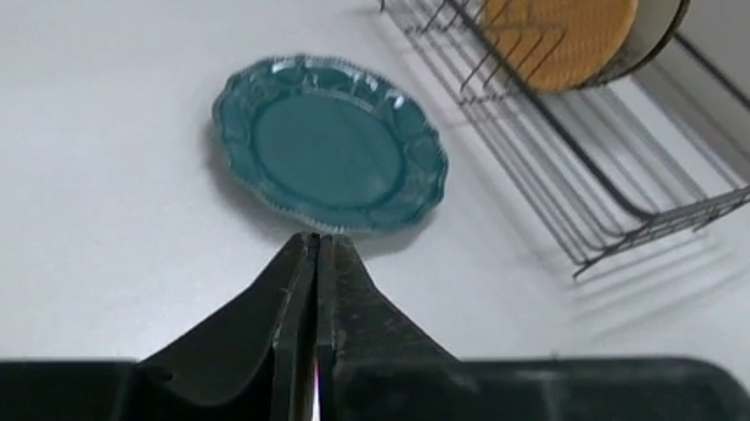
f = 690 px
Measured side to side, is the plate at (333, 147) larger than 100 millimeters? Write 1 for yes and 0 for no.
1
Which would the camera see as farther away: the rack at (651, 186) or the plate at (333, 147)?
the rack
